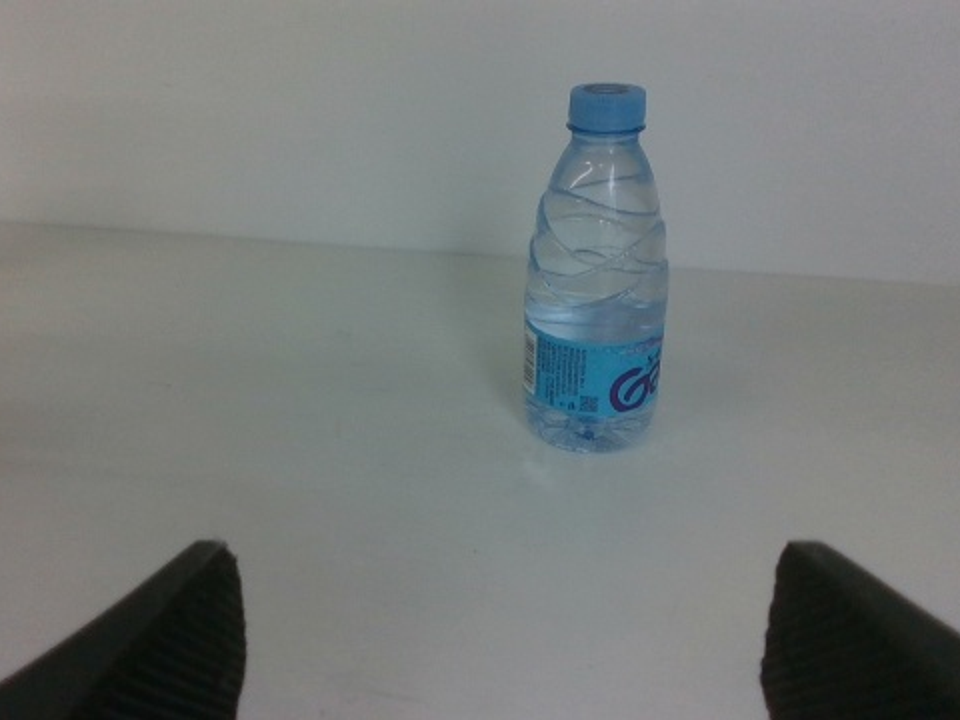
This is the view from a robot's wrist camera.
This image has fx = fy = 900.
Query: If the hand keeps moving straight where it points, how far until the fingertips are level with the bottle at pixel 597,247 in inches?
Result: 10.7 in
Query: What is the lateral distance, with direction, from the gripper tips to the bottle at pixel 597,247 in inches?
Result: right by 1.9 in
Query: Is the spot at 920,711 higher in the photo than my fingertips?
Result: no
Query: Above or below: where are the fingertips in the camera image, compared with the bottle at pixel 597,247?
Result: below
